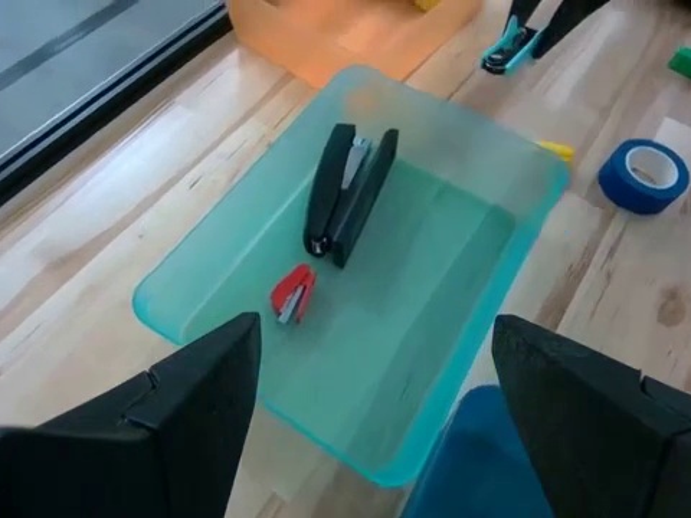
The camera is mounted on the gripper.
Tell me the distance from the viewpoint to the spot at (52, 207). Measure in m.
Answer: 0.371
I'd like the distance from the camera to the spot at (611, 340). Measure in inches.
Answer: 13.4
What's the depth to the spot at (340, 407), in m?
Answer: 0.309
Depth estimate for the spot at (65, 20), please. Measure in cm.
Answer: 175.5
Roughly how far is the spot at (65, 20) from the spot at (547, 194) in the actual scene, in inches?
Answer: 81.1
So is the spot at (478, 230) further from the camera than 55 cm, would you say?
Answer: nope
